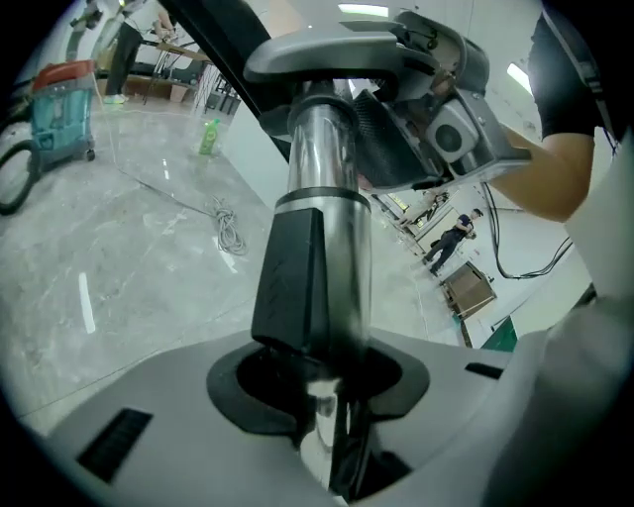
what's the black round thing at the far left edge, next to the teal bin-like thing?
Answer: a wheel
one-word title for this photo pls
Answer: Workshop
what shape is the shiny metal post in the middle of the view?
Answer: a cylinder
From the camera, how far is the green bottle near 208,136?
Answer: Roughly 643mm
